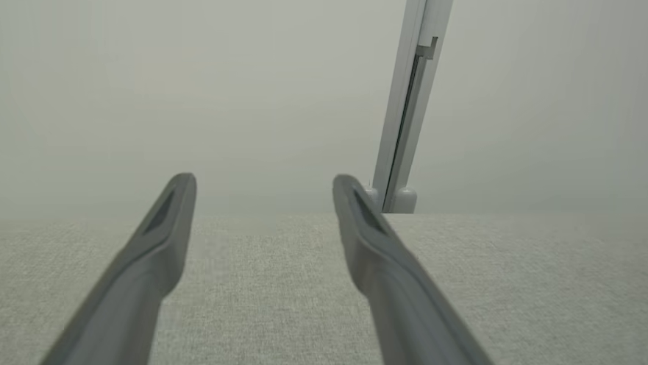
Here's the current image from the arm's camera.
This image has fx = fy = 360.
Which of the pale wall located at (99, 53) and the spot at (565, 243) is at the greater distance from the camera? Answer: The pale wall located at (99, 53).
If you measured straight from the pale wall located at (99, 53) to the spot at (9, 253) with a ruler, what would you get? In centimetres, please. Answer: 33.7 cm.
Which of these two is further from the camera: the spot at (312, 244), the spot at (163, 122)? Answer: The spot at (163, 122).
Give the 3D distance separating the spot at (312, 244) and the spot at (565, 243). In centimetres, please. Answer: 22.7 cm.
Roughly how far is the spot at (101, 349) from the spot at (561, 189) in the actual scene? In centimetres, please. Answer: 83.7 cm.
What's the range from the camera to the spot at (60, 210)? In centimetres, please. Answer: 56.9 cm.
